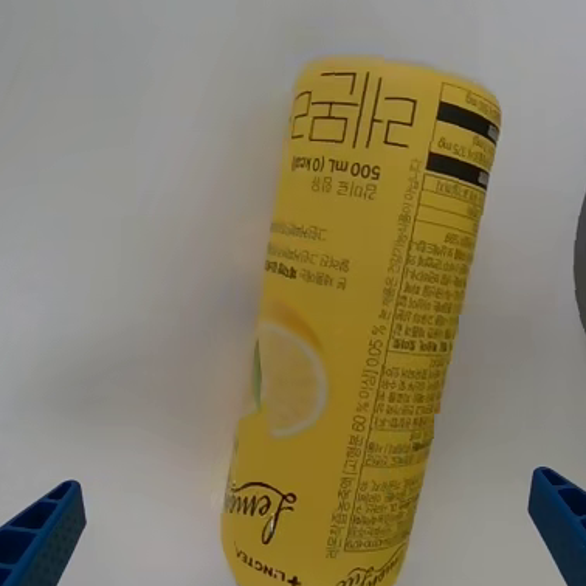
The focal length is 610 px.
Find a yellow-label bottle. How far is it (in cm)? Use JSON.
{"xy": [379, 210], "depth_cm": 16.1}
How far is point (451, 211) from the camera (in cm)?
16.6
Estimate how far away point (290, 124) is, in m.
0.18
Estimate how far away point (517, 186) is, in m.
0.24
